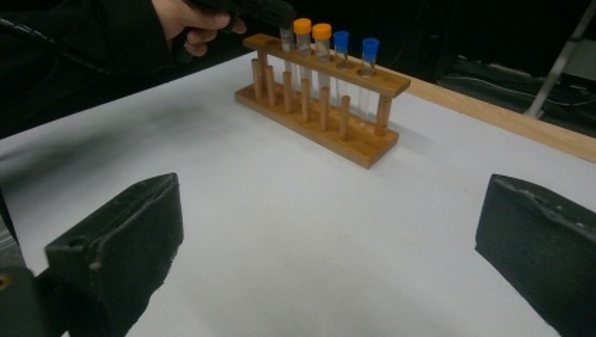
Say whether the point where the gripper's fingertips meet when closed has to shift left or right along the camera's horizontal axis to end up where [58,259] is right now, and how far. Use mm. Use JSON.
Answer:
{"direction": "left", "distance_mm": 52}

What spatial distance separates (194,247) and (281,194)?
10.0 cm

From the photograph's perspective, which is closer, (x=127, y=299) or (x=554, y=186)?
(x=127, y=299)

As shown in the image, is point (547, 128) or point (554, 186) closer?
point (554, 186)

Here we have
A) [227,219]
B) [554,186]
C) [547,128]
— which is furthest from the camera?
[547,128]

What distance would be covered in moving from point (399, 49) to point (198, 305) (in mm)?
1574

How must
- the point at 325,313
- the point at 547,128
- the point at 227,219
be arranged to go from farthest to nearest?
1. the point at 547,128
2. the point at 227,219
3. the point at 325,313

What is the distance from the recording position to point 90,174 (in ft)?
1.151

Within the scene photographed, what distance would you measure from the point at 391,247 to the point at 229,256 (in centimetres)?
14.3

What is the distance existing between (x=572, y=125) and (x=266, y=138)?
1.733 m

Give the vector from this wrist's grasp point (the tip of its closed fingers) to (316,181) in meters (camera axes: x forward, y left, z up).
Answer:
(0.223, -0.013, -0.008)

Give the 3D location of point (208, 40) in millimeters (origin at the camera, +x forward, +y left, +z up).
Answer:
(364, 106, 153)

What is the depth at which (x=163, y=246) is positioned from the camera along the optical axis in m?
0.077

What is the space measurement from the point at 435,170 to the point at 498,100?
1656 millimetres

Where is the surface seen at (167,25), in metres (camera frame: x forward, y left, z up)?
(0.331, 0.141, 0.155)

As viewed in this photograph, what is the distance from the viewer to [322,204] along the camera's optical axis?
1.020ft

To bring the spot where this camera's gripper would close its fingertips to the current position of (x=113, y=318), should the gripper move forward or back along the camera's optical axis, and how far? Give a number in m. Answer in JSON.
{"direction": "back", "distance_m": 0.053}

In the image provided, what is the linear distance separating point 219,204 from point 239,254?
0.218ft

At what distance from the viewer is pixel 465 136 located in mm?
391

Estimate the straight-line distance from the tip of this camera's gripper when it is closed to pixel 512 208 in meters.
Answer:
0.058

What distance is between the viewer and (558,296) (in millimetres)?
64

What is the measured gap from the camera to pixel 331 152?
37.2 centimetres

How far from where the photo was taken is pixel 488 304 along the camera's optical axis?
23.1cm

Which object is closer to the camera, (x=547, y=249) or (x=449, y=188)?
(x=547, y=249)

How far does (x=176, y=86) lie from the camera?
512 mm

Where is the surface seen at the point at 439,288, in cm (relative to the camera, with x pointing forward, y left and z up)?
(24.1, -11.3, -9.6)

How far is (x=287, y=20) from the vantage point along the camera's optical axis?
355 mm
